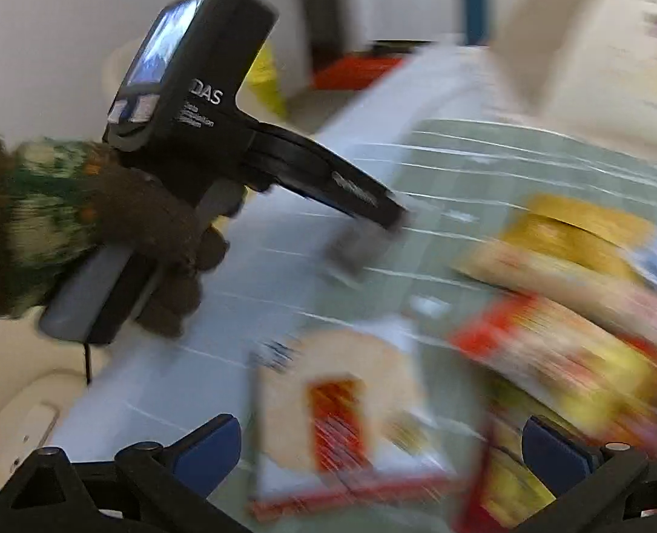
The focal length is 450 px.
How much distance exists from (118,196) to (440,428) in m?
0.187

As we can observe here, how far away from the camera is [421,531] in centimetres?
16.8

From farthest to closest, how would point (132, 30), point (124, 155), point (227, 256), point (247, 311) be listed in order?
point (132, 30) → point (227, 256) → point (247, 311) → point (124, 155)

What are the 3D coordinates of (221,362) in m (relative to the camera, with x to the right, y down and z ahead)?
(-0.066, 0.057, 0.263)

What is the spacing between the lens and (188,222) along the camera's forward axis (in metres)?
0.206

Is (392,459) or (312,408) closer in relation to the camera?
(392,459)

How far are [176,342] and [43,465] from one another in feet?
0.707

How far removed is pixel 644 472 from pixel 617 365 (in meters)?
0.142

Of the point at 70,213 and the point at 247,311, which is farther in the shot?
the point at 247,311

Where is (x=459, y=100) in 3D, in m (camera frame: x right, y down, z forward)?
(0.163, -0.217, 0.535)

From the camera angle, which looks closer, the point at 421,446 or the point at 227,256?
the point at 421,446

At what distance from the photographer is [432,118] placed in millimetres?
493

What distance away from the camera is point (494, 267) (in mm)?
263

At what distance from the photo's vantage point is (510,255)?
0.261 metres

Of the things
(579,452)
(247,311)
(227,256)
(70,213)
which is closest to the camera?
(579,452)

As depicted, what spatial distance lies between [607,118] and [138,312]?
1.529 ft

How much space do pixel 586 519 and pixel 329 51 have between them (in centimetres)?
376.1

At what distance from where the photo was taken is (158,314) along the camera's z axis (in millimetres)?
226

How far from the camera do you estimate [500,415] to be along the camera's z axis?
19.4 cm

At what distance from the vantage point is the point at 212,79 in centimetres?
19.3

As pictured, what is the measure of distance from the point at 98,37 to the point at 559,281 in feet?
6.396

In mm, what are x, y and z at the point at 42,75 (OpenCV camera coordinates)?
(-1098, -743, 1344)

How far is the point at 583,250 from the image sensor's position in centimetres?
25.7
